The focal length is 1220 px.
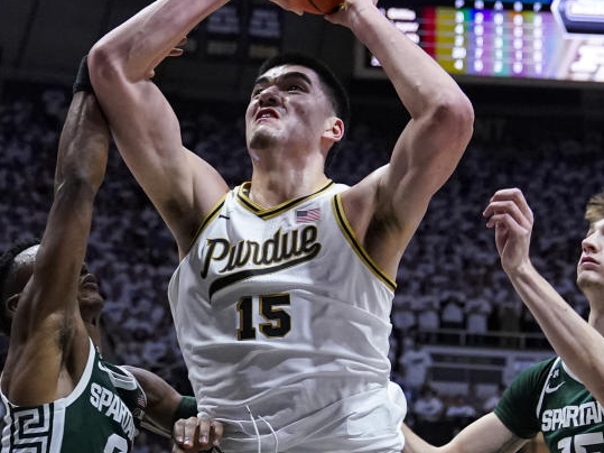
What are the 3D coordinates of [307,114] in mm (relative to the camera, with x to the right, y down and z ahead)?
(18, -360, 3930)

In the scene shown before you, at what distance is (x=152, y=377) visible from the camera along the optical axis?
458 centimetres

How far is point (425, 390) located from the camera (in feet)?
54.1

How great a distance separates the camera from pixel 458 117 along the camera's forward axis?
352 cm

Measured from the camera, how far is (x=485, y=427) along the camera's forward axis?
482 cm

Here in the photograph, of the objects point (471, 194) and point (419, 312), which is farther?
point (471, 194)

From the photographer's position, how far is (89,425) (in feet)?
12.7

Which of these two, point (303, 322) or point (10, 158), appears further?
point (10, 158)

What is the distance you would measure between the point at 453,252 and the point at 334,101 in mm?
16951

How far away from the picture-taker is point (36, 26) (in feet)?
73.5

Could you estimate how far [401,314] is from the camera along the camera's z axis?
18857 millimetres

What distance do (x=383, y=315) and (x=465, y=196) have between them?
19.0m

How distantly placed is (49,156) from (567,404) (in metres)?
18.2

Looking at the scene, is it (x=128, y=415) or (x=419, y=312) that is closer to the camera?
(x=128, y=415)

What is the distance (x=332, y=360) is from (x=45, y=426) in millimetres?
961

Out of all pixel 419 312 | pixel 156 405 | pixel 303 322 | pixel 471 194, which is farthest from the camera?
pixel 471 194

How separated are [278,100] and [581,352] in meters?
1.25

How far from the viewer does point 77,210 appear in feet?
12.1

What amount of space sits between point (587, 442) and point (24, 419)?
75.7 inches

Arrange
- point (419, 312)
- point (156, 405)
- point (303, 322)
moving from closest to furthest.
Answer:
point (303, 322) → point (156, 405) → point (419, 312)

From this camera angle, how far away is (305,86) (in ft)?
13.0

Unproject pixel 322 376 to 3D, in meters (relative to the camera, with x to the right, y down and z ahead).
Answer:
(0.06, 0.43, 3.51)

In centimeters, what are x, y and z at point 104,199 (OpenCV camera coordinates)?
(-343, -48, 2121)
